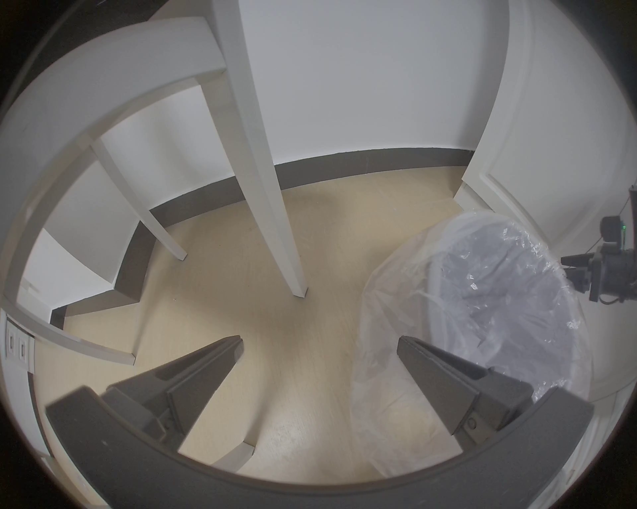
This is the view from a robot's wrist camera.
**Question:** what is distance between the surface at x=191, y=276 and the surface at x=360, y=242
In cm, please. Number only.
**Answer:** 44.8

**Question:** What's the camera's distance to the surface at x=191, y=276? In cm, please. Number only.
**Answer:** 38.5

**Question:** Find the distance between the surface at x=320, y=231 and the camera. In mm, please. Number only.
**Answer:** 440

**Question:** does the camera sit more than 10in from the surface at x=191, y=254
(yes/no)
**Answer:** yes

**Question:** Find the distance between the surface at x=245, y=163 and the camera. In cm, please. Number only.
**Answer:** 11.4

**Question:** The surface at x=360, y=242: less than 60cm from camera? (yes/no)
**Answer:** yes

